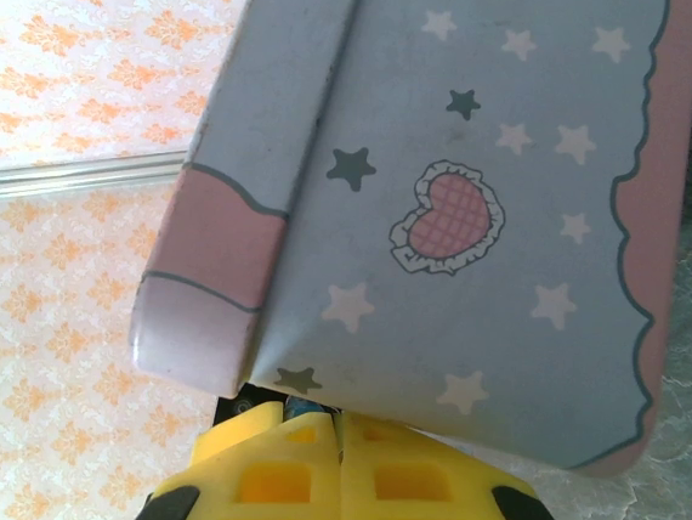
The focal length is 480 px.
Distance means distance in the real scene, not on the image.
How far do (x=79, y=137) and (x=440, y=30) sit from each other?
28.91 inches

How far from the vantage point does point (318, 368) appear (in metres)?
0.07

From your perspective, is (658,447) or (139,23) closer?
(658,447)

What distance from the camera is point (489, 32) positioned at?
0.08 m

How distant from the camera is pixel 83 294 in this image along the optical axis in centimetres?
72.3

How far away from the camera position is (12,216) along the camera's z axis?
73.6 cm

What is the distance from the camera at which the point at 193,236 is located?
0.07 meters

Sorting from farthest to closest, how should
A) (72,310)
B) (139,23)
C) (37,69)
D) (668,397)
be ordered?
(72,310) > (37,69) > (139,23) > (668,397)

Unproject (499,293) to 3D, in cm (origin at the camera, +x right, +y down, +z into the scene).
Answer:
(2.4, 0.5, 7.3)

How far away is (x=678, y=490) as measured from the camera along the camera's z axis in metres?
0.13

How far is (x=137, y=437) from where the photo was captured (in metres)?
0.69

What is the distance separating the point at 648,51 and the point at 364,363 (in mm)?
70

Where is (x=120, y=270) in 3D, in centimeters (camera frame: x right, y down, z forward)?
(-35.3, 1.6, 74.0)

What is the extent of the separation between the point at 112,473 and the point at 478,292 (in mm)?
754

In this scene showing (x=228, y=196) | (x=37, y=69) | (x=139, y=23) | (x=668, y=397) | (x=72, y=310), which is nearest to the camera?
(x=228, y=196)

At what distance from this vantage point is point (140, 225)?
0.76m

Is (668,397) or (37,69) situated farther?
(37,69)

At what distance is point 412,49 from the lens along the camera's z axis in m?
0.08

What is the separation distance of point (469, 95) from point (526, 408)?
5.0 cm

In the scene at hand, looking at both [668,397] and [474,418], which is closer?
[474,418]

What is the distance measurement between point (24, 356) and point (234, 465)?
77.7cm

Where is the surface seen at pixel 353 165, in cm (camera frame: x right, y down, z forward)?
(0.1, -1.5, 7.4)

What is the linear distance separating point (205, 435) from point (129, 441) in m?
0.65
